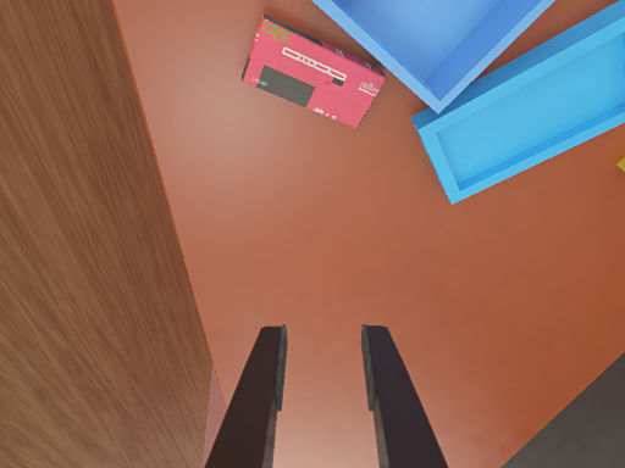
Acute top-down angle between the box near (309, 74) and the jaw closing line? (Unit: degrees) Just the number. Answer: 27
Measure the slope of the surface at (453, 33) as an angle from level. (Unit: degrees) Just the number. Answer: 0
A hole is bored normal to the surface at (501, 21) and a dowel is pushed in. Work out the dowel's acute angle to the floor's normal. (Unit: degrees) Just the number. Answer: 90
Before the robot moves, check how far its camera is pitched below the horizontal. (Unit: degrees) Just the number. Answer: 47
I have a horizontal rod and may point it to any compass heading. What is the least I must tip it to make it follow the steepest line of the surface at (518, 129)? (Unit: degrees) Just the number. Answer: 0
